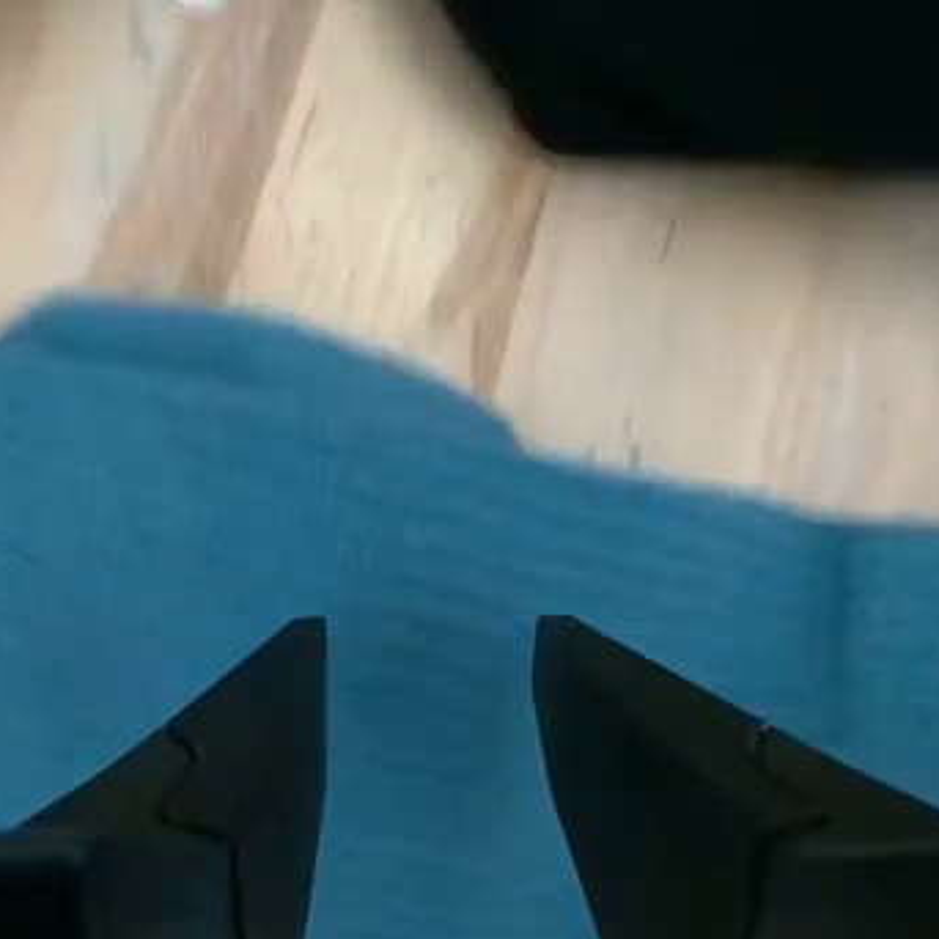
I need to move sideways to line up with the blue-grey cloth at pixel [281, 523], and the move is 2 cm left.
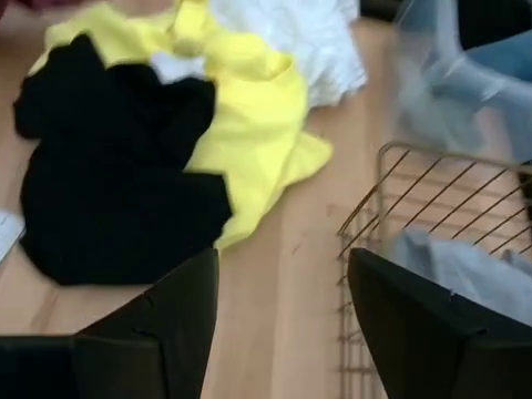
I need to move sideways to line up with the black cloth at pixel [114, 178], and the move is 10 cm left.
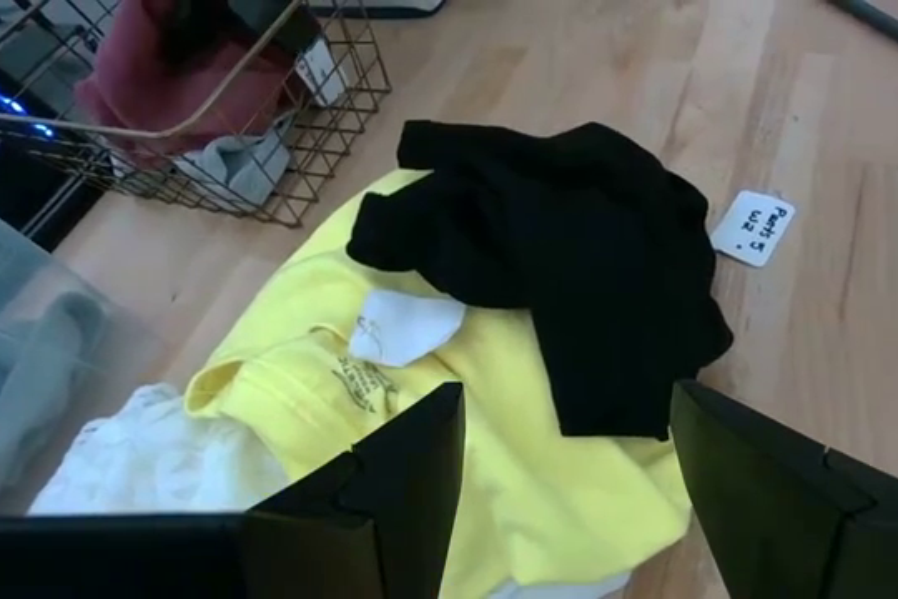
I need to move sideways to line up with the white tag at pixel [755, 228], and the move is 13 cm right.
